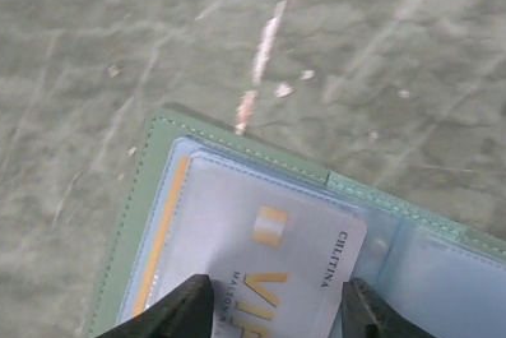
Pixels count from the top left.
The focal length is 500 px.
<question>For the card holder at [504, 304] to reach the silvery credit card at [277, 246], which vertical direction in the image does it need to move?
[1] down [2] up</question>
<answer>[2] up</answer>
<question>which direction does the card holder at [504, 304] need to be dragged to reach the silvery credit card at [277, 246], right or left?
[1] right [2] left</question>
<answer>[2] left</answer>
